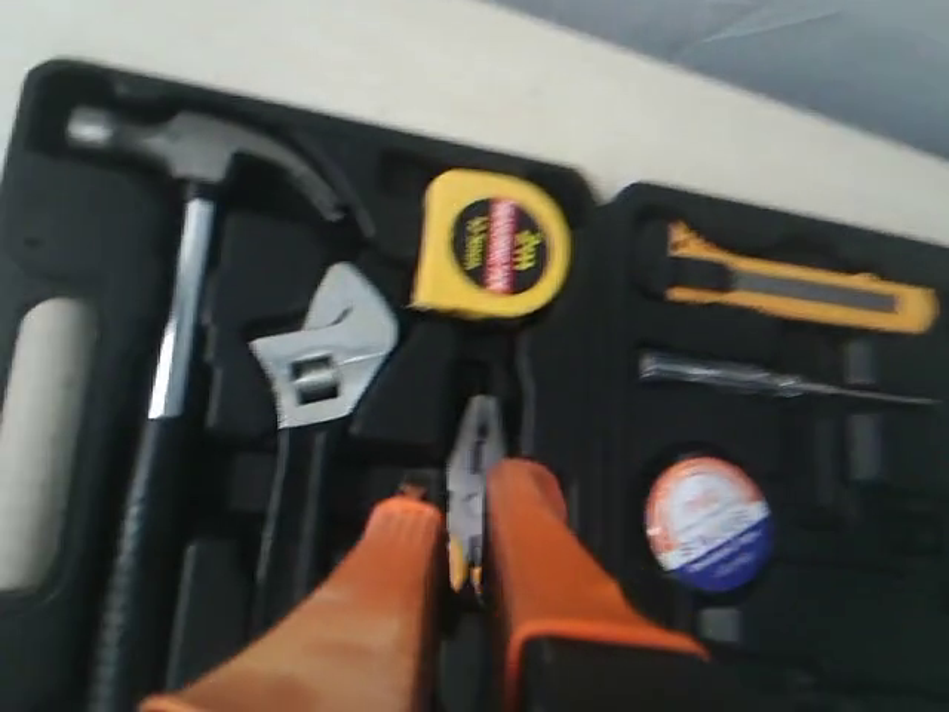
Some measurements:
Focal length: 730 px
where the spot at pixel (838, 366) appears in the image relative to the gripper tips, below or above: above
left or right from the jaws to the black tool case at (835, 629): right
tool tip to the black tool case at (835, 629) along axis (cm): 12.6
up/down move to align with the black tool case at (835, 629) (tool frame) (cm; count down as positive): 14.1
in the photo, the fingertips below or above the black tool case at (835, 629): above
